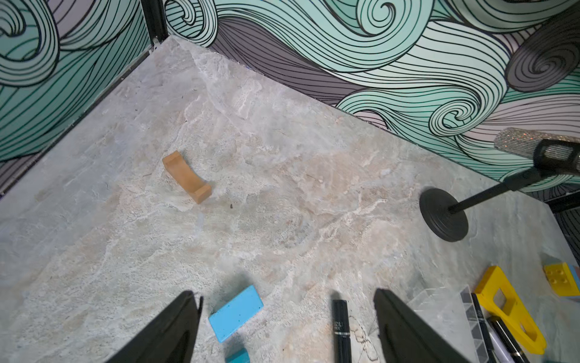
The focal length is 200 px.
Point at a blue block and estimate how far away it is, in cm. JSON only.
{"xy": [226, 320], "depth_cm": 22.8}
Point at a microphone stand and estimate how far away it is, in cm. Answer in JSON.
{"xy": [442, 209], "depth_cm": 42.5}
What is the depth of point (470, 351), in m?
0.33
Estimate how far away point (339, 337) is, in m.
0.27
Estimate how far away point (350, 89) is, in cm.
49.3
